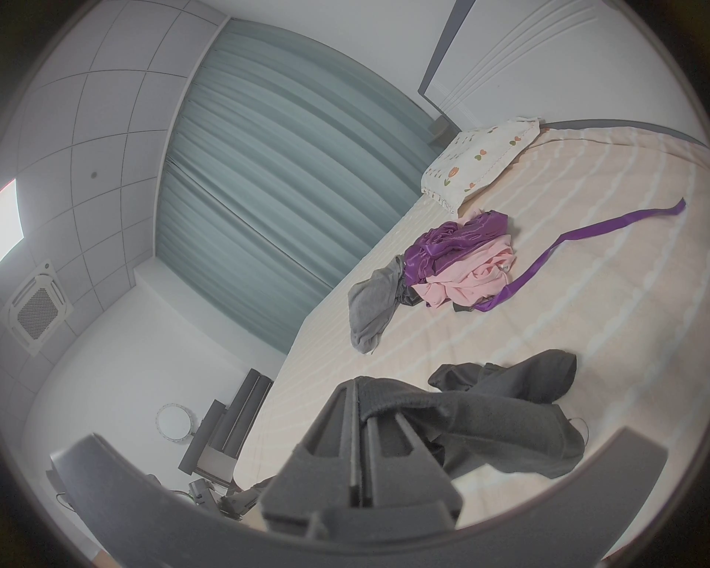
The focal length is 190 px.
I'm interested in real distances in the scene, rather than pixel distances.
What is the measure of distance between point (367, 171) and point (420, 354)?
1.413 meters

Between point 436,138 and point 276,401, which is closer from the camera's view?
point 276,401

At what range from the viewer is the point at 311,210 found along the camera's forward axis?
5.171 ft

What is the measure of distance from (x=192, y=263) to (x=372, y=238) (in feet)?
7.955

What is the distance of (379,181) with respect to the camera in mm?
1380

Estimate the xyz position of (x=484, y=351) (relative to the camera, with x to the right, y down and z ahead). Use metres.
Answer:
(0.201, 0.102, 0.250)

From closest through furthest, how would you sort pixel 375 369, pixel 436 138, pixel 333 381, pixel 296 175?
pixel 375 369 < pixel 333 381 < pixel 436 138 < pixel 296 175

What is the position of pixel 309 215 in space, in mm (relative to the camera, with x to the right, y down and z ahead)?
(-392, -605, 1604)

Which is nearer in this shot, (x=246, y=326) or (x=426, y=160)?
(x=426, y=160)

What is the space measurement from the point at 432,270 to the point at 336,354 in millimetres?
493

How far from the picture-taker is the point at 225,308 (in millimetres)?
2495

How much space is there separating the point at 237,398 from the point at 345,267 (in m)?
2.198

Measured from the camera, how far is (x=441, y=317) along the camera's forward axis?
0.382 meters

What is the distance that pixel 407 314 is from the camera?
0.493 metres

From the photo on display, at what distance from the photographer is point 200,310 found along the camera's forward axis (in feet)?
7.645

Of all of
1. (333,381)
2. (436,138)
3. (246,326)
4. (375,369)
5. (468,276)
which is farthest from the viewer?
(246,326)

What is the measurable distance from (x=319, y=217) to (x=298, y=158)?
0.526m

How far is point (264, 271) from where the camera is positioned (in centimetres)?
200.8

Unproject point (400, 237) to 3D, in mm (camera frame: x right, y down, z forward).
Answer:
(240, -240, 964)

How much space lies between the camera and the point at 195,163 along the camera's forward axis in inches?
55.42

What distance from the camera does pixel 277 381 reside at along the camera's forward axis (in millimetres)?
1193

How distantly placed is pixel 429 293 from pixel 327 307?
1.018 metres

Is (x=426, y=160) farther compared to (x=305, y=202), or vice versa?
(x=305, y=202)
